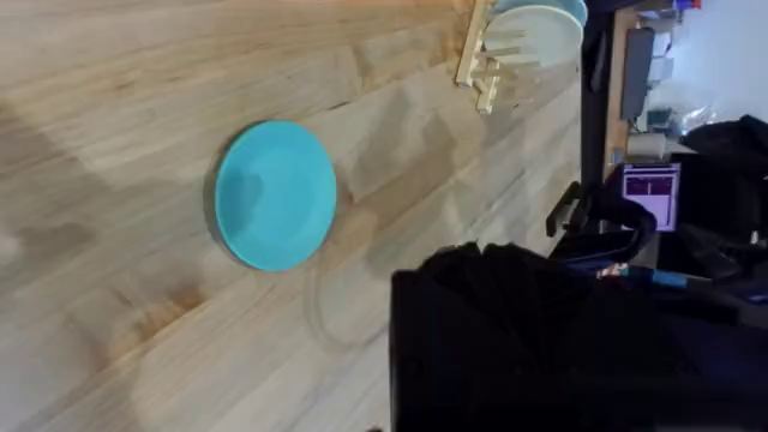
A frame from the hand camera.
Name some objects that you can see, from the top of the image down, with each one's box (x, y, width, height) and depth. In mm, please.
wooden dish rack: [456, 0, 84, 114]; 566 mm
white plate: [484, 5, 99, 63]; 522 mm
clear plastic bag: [648, 80, 73, 58]; 2052 mm
blue plate: [215, 121, 121, 150]; 336 mm

